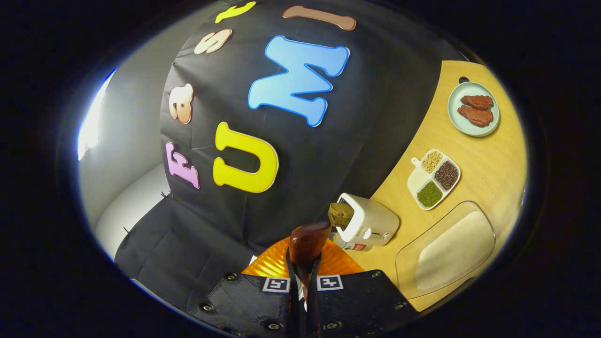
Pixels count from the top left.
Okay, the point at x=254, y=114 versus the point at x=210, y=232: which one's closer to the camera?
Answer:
the point at x=254, y=114
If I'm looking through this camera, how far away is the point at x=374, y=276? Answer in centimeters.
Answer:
about 6.1 cm
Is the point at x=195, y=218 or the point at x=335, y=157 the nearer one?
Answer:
the point at x=335, y=157
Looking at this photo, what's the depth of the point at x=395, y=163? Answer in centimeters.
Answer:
about 51.2 cm
